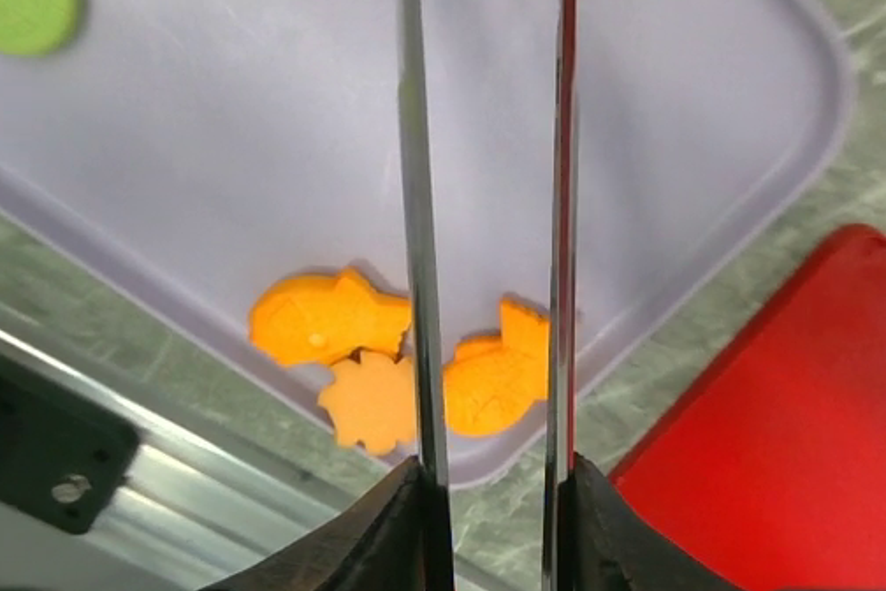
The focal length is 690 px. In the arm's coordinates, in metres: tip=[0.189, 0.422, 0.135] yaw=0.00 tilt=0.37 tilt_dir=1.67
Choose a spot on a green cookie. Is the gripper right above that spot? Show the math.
Green cookie: pixel (20, 13)
Going straight down, the gripper lands at: (524, 279)
Gap right in the picture ≈ -0.152 m
Gap up in the picture ≈ 0.088 m
Picture right, in the arm's axes = (cos(yaw), sin(yaw)) = (cos(0.00), sin(0.00)) = (1.000, 0.000)
Picture up, in the arm's axes = (-sin(yaw), cos(yaw)) = (0.000, 1.000)
Move = gap right × picture right + gap up × picture up = -0.152 × (1.000, 0.000) + 0.088 × (0.000, 1.000) = (-0.152, 0.088) m
New position = tip + move = (0.189, 0.422) + (-0.152, 0.088) = (0.037, 0.510) m
Distance to move = √((-0.152)² + 0.088²) = 0.176 m
Lined up (within 0.02 m)? 0.176 ≥ 0.02, so no
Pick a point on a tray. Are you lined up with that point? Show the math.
Tray: pixel (199, 150)
Going straight down, the gripper lands at: (524, 279)
Gap right in the picture ≈ -0.110 m
Gap up in the picture ≈ 0.046 m
Picture right, in the arm's axes = (cos(yaw), sin(yaw)) = (cos(0.00), sin(0.00)) = (1.000, 0.000)
Picture up, in the arm's axes = (-sin(yaw), cos(yaw)) = (0.000, 1.000)
Move = gap right × picture right + gap up × picture up = -0.110 × (1.000, 0.000) + 0.046 × (0.000, 1.000) = (-0.110, 0.046) m
New position = tip + move = (0.189, 0.422) + (-0.110, 0.046) = (0.079, 0.468) m
Distance to move = √((-0.110)² + 0.046²) = 0.119 m
Lined up (within 0.02 m)? 0.119 ≥ 0.02, so no
